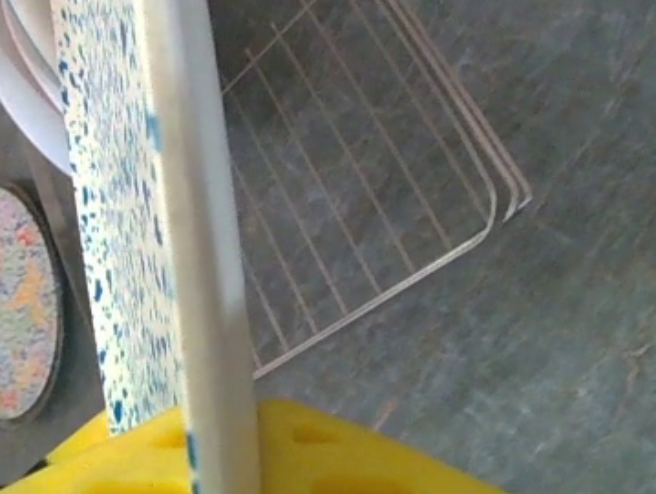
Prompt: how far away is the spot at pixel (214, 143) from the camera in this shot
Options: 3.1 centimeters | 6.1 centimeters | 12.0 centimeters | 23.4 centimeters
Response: 6.1 centimeters

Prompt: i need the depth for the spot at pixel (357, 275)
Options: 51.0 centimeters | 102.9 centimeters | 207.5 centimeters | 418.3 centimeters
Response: 51.0 centimeters

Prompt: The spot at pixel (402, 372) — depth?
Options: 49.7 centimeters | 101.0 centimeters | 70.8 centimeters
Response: 49.7 centimeters

